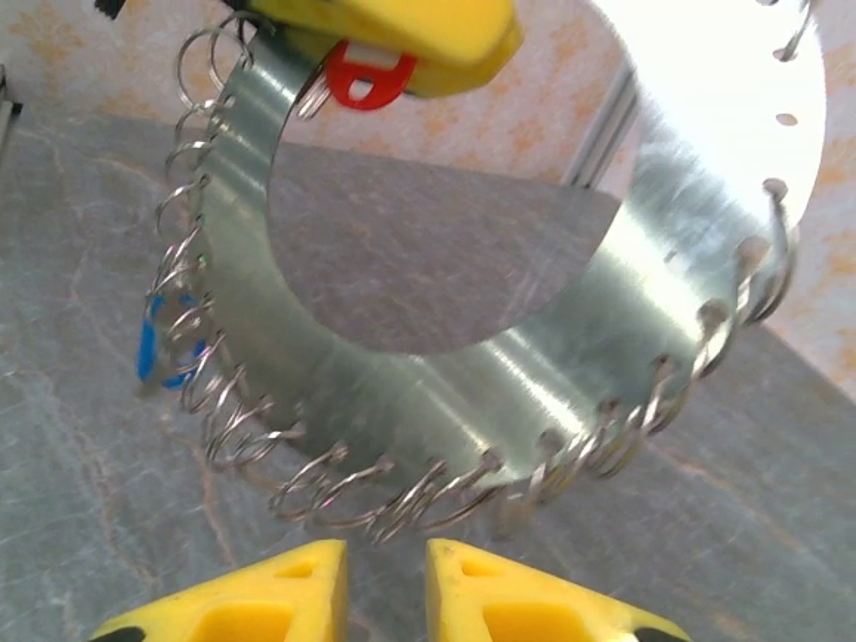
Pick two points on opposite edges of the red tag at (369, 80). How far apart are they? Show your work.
Actual size ≈ 2.1 cm
Opposite edges: (326, 70), (404, 88)
Size in pixels = √((404 - 326)² + (88 - 70)²) = 80 px
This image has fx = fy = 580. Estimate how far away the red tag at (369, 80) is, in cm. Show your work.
Distance = focal length × actual size / size in pixels = 580 × 2.1 / 80 = 15.2 cm
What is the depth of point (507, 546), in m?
0.29
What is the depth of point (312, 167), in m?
0.58
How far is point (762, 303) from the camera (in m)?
0.10
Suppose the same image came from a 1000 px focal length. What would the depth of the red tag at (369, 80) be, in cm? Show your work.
Distance = focal length × actual size / size in pixels = 1000 × 2.1 / 80 = 26.2 cm
